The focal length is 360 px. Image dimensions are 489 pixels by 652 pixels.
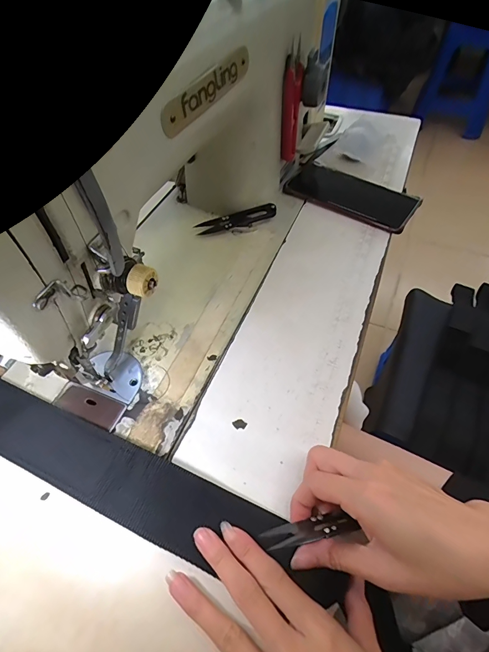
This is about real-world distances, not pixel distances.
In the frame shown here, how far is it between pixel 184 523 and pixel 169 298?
0.705 feet

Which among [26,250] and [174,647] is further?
[174,647]

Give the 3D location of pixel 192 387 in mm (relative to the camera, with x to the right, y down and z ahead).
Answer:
(-46, 55, 321)

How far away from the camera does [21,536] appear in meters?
0.256

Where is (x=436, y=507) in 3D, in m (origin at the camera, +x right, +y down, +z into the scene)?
(0.115, 0.109, 0.217)

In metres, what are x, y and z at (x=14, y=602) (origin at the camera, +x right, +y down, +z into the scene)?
(-0.150, 0.180, 0.234)

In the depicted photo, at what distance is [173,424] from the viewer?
0.991 feet

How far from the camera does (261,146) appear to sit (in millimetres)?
391

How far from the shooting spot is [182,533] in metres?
0.248

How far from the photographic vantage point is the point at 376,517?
20.9cm

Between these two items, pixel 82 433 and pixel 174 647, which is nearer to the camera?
pixel 174 647

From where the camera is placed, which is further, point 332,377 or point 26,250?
point 332,377

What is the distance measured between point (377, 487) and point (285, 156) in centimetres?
36.8

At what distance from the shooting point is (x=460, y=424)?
752mm

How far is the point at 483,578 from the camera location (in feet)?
0.645

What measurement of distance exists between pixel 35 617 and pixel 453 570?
0.254 metres

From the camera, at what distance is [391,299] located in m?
1.274

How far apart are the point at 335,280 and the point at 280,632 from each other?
0.986 ft

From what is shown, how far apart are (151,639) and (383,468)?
0.179 metres

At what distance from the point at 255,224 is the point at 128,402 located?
0.851 ft

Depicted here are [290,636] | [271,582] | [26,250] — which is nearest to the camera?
[26,250]

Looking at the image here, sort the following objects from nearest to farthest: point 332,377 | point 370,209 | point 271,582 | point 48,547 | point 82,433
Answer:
1. point 271,582
2. point 48,547
3. point 82,433
4. point 332,377
5. point 370,209

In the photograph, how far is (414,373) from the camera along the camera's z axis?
31.62 inches
